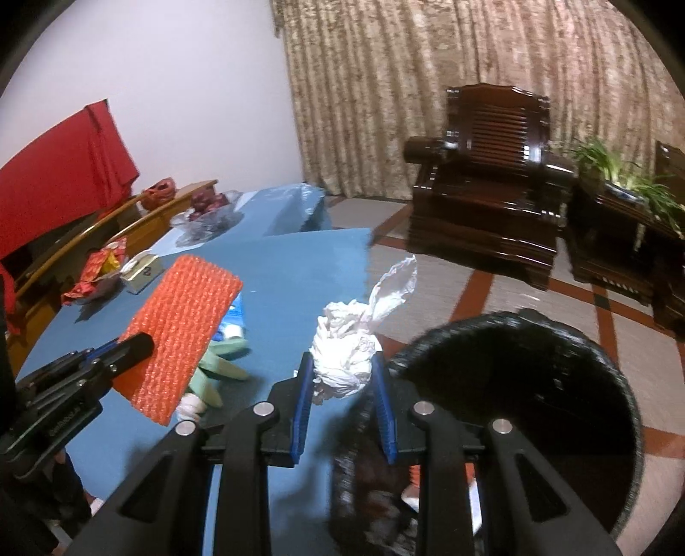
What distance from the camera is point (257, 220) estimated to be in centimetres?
78.2

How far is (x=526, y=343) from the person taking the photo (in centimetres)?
25.4

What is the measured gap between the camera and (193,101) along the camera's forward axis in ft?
4.475

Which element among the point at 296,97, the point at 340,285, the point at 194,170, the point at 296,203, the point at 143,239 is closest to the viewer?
the point at 340,285

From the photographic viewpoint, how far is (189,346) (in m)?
0.162

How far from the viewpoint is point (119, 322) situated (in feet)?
1.510

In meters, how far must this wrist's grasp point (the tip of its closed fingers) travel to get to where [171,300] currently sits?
0.139

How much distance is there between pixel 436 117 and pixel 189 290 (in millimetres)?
2054

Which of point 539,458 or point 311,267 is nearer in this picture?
point 539,458

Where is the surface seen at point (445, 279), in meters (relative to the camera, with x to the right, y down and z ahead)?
(0.496, -0.059, 1.197)

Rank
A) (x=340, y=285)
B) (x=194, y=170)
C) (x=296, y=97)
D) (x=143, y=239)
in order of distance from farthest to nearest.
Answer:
1. (x=296, y=97)
2. (x=194, y=170)
3. (x=143, y=239)
4. (x=340, y=285)

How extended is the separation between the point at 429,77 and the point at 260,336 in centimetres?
204.5

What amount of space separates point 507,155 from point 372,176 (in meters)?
1.241

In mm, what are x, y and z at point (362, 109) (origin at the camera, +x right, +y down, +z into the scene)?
(169, -1545, 1840)

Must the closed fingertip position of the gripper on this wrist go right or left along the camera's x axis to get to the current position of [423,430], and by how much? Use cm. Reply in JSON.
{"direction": "right", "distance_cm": 2.3}

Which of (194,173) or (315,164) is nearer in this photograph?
(194,173)

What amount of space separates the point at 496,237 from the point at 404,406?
1.236 m

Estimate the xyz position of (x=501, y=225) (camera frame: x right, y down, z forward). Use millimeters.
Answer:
(731, -306, 1020)

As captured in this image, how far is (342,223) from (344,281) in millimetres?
1547

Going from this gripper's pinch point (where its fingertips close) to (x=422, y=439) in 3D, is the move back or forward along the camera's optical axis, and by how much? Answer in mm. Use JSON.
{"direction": "back", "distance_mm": 63}

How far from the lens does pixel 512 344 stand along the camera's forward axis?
264mm

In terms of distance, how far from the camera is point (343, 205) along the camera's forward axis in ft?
7.432

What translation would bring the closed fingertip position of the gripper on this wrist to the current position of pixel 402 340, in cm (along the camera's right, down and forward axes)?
(22.2, 14.6, 82.7)

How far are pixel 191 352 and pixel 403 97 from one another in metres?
2.215

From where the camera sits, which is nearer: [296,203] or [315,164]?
[296,203]

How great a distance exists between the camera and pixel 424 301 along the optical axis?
110.6 cm

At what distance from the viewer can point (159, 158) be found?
1.339m
